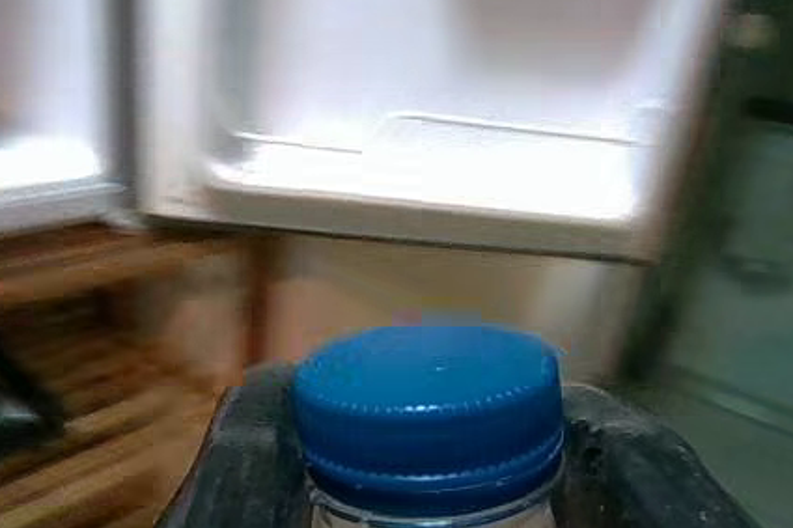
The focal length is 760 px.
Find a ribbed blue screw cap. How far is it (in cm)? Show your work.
Pixel: (422, 420)
Edges: (297, 422), (562, 422)
Size in the image = 562 - 297 = 265 px
Physical size ≈ 2.6 cm
Distance from the camera = focal length × physical size / size in the image = 760 × 2.6 / 265 = 7.5 cm
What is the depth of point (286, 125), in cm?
52.7
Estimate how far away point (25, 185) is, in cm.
52.5
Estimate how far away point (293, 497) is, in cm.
6.9
